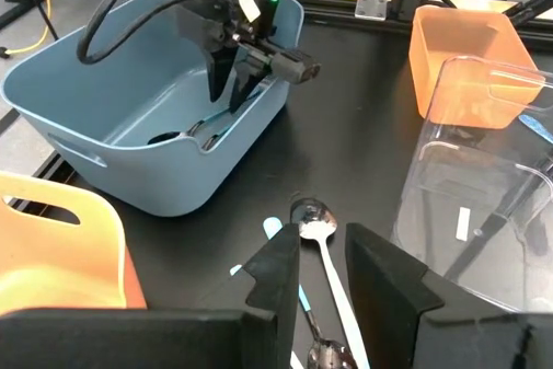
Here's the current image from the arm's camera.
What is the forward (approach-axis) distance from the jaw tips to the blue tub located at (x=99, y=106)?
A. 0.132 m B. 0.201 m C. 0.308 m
C.
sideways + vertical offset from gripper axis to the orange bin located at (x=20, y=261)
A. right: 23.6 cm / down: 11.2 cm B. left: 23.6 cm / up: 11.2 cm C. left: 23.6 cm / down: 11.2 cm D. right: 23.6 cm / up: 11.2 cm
C.
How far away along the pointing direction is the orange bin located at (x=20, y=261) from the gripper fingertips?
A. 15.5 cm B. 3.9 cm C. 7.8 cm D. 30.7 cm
A.
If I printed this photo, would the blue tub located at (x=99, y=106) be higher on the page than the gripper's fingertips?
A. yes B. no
A.
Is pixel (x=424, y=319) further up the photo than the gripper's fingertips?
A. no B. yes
A.
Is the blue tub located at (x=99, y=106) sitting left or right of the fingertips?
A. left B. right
A.
